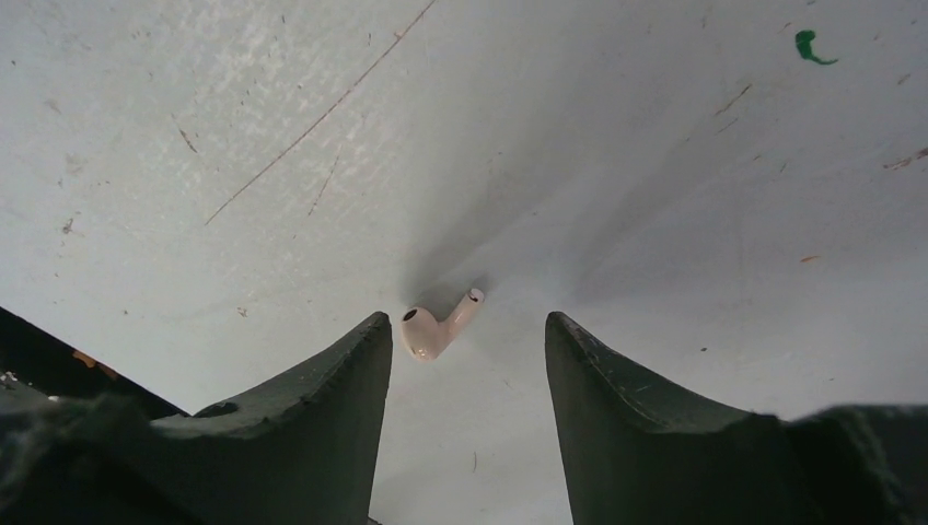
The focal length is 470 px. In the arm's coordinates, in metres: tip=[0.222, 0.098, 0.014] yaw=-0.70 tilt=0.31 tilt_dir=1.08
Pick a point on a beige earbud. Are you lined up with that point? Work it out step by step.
Beige earbud: at (427, 334)
Where the gripper would land: (467, 304)
Offset right in the image ≈ -0.013 m
Offset up in the image ≈ -0.007 m
Image right, in the arm's axes = (cos(yaw), sin(yaw)) = (cos(-0.70), sin(-0.70)) = (0.765, -0.644)
Image up, in the arm's axes = (-sin(yaw), cos(yaw)) = (0.644, 0.765)
Move = offset right · image right + offset up · image up = -0.013 · (0.765, -0.644) + (-0.007) · (0.644, 0.765) = (-0.014, 0.003) m
Target = tip + move = (0.222, 0.098) + (-0.014, 0.003) = (0.208, 0.101) m
Length of the move = √((-0.014)² + 0.003²) = 0.014 m
Lined up (within 0.02 m)? 0.014 < 0.02, so yes
